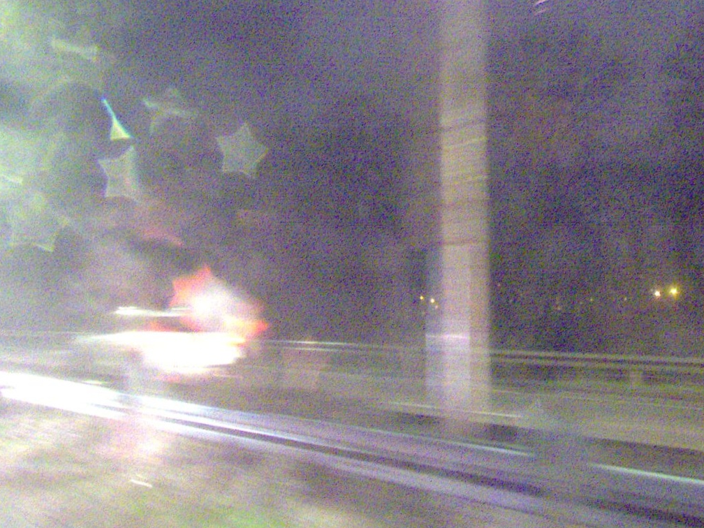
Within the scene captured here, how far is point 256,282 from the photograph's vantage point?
168ft

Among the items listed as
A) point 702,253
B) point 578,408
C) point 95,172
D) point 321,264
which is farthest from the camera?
point 95,172

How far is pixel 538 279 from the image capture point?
19.3m

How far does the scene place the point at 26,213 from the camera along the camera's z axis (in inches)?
3187

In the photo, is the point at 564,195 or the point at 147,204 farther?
the point at 147,204

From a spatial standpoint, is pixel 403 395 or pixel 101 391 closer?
pixel 101 391

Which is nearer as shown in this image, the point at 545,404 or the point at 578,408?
the point at 578,408

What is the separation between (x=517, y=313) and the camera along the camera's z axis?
19.5 metres

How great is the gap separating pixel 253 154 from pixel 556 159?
31370mm

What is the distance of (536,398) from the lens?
13.4 m

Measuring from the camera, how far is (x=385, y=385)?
17.1 metres

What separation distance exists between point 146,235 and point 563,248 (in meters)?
28.6

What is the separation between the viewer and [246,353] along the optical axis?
1234 centimetres

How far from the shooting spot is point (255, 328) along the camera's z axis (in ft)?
41.2

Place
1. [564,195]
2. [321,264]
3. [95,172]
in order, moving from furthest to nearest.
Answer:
[95,172] > [321,264] > [564,195]

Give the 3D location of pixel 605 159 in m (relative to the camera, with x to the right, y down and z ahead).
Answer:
(12.51, -5.01, 33.12)

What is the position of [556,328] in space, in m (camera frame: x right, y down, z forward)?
(6.69, 2.03, 21.95)

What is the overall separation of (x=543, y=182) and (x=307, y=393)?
27518 millimetres

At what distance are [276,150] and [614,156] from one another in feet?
111

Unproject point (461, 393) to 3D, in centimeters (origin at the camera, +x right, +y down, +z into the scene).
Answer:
(235, 269, 1464)

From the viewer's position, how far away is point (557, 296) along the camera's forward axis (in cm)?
2213

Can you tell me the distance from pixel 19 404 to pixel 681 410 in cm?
995

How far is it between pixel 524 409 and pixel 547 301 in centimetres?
869
